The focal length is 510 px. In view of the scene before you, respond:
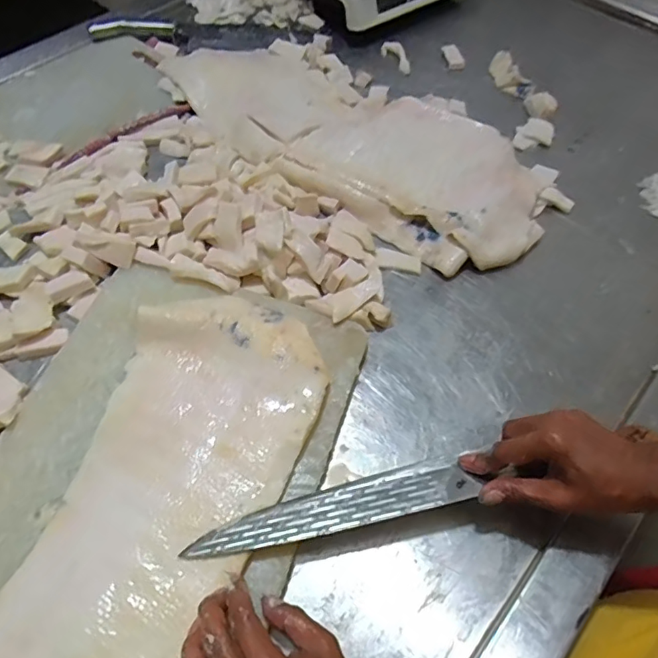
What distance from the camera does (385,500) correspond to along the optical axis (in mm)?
432

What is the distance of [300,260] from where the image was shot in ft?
1.863

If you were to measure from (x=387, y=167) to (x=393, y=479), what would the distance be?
385mm

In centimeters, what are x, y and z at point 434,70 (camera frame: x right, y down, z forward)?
(17.1, -42.0, 82.6)

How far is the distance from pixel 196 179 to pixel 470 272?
0.364 m

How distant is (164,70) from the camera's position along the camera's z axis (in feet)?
2.575

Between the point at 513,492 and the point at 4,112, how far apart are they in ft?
2.699

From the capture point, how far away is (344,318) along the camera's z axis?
1.794 feet

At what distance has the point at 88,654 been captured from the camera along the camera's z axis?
371 millimetres

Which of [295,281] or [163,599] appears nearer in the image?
[163,599]

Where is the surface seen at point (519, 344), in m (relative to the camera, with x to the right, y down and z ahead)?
(0.211, 0.017, 0.563)

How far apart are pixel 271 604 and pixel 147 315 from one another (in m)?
0.283

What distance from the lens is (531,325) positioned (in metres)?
0.578

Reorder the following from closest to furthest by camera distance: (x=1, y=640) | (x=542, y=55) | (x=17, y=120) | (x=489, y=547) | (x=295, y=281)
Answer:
(x=1, y=640), (x=489, y=547), (x=295, y=281), (x=17, y=120), (x=542, y=55)

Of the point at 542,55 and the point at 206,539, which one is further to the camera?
the point at 542,55

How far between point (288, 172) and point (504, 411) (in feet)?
1.282

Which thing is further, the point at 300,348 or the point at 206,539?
the point at 300,348

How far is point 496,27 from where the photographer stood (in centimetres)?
100.2

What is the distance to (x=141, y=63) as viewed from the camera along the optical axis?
793 millimetres

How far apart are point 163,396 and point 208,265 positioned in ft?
0.522

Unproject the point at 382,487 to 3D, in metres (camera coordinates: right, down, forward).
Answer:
(0.047, 0.137, 0.440)

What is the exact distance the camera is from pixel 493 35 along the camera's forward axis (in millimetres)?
1019

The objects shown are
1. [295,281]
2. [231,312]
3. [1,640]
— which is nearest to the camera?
[1,640]
